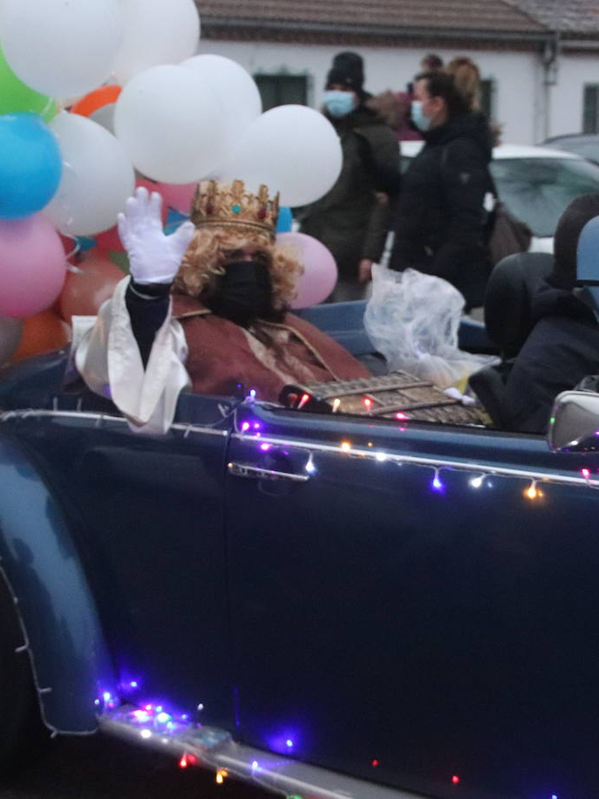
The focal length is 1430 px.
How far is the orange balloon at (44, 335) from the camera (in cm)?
450.4
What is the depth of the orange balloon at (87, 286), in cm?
441.0
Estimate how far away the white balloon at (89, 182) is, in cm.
425.4
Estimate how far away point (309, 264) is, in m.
4.898
